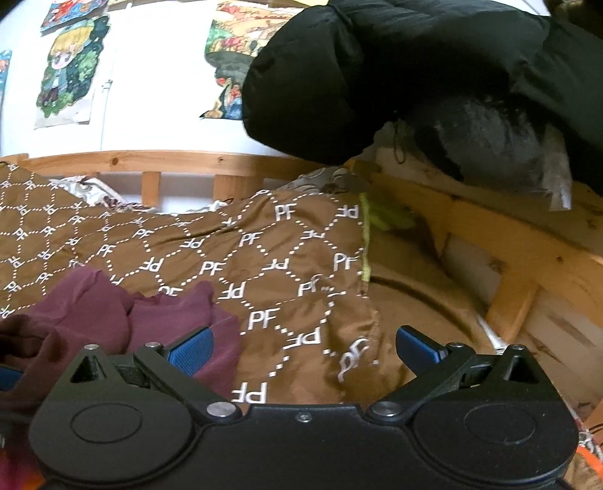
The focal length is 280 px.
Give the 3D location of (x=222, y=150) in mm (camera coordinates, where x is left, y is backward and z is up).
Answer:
(214, -670, 284)

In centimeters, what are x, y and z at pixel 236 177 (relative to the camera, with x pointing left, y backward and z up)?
(16.4, -64.1, 19.8)

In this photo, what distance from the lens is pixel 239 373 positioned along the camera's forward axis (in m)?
0.232

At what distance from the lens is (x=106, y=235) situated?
1.360 feet

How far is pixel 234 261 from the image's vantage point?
0.406 meters

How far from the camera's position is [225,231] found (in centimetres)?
45.0

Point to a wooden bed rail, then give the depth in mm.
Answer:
[169,162], 596 mm

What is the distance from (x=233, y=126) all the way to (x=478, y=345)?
0.700 meters

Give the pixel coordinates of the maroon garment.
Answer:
[94,313]

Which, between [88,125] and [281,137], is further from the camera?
[88,125]

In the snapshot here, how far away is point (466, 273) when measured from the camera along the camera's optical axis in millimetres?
346

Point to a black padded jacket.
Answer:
(377, 75)

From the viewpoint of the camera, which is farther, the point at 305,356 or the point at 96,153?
the point at 96,153

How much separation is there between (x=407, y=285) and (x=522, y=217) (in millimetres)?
164

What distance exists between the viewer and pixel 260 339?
10.73 inches

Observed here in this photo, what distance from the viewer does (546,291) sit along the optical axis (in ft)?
0.700

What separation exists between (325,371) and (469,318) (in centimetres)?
16.6

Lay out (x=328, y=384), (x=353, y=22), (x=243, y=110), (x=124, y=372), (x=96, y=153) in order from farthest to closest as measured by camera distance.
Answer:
(x=96, y=153) → (x=243, y=110) → (x=353, y=22) → (x=328, y=384) → (x=124, y=372)

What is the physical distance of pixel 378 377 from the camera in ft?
0.522

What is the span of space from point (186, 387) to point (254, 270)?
321mm
